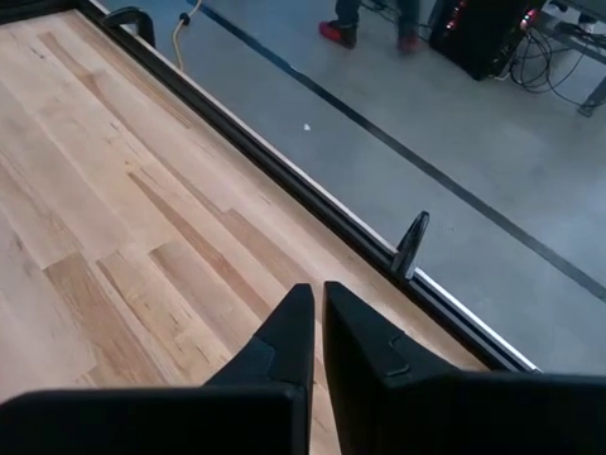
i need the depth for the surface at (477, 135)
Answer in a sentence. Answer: The surface at (477, 135) is at a depth of 224.4 cm.
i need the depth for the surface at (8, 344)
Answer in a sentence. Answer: The surface at (8, 344) is at a depth of 33.6 cm.
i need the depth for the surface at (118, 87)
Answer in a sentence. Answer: The surface at (118, 87) is at a depth of 57.9 cm.
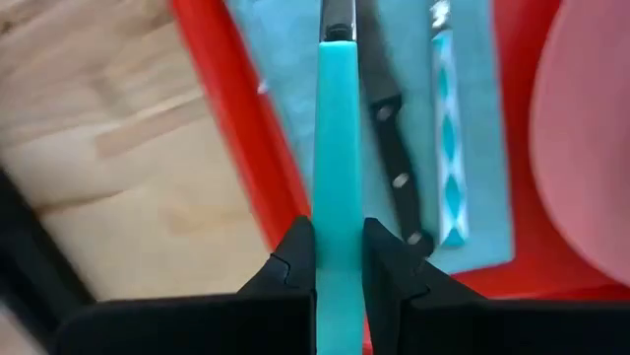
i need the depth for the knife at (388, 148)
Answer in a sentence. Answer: The knife at (388, 148) is at a depth of 19.1 cm.
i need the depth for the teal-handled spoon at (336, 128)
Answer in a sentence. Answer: The teal-handled spoon at (336, 128) is at a depth of 9.0 cm.
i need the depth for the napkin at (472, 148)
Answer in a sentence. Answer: The napkin at (472, 148) is at a depth of 18.4 cm.
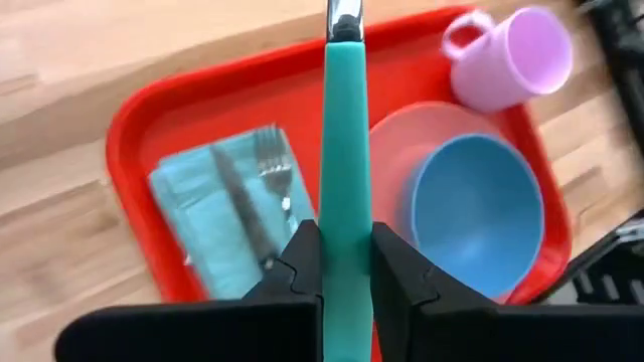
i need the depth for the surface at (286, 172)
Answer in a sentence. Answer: The surface at (286, 172) is at a depth of 31.8 cm.
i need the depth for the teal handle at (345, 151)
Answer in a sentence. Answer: The teal handle at (345, 151) is at a depth of 9.8 cm.
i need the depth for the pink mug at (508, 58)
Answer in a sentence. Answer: The pink mug at (508, 58) is at a depth of 29.9 cm.
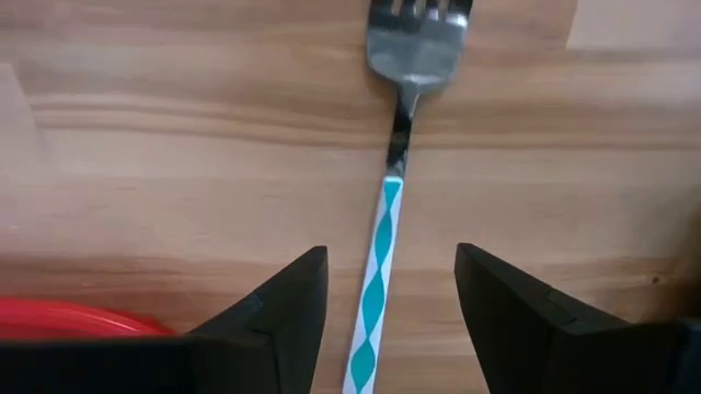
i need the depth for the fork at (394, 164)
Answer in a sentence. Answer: The fork at (394, 164) is at a depth of 12.1 cm.
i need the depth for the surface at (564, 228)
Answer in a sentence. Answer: The surface at (564, 228) is at a depth of 13.0 cm.
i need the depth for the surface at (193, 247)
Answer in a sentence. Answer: The surface at (193, 247) is at a depth of 14.0 cm.
